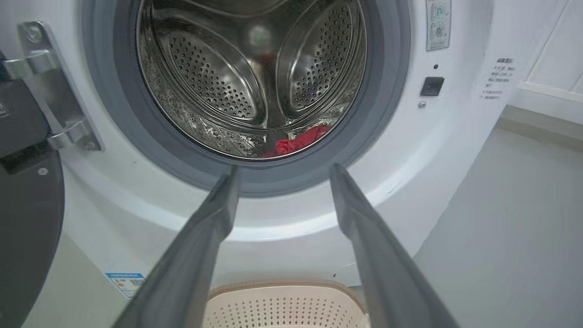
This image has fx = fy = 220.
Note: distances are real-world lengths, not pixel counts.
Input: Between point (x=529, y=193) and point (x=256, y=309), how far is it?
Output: 105.3 centimeters
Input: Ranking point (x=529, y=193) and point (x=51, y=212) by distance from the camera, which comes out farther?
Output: Point (x=529, y=193)
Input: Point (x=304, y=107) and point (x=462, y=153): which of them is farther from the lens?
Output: Point (x=304, y=107)
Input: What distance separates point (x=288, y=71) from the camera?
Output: 63.0 centimeters
